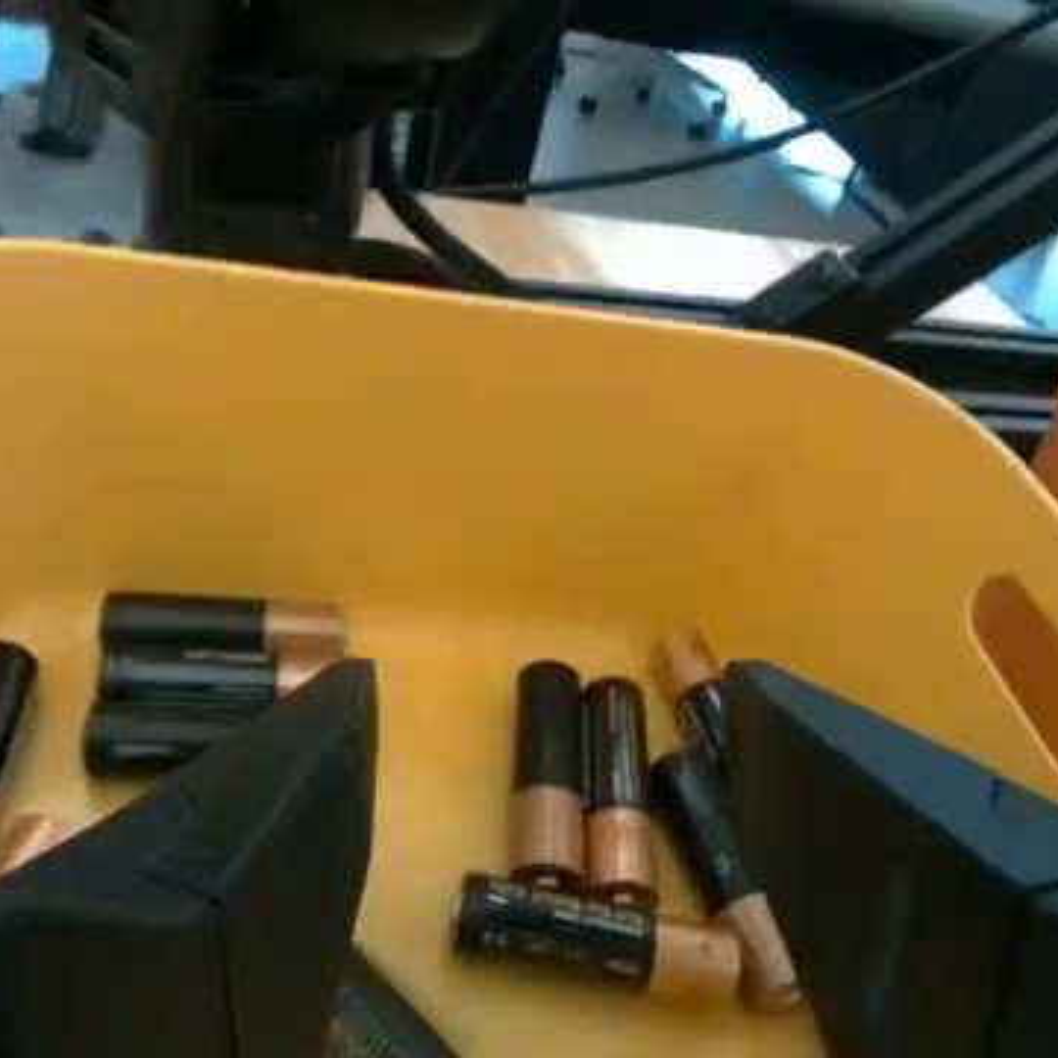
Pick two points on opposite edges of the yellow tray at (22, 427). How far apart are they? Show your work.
Actual size ≈ 12.0 cm
Edge pixels: (410, 994), (499, 303)
Size in the image = √((499 - 410)² + (994 - 303)²) = 697 px
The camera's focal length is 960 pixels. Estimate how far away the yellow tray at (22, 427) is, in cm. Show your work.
Distance from the camera = focal length · actual size / size in the image = 960 · 12.0 / 697 = 16.5 cm
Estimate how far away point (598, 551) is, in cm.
21.1
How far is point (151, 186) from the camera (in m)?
0.22
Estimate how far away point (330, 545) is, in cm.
20.0
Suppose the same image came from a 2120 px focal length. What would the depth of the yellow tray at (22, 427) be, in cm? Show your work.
Distance from the camera = focal length · actual size / size in the image = 2120 · 12.0 / 697 = 36.5 cm
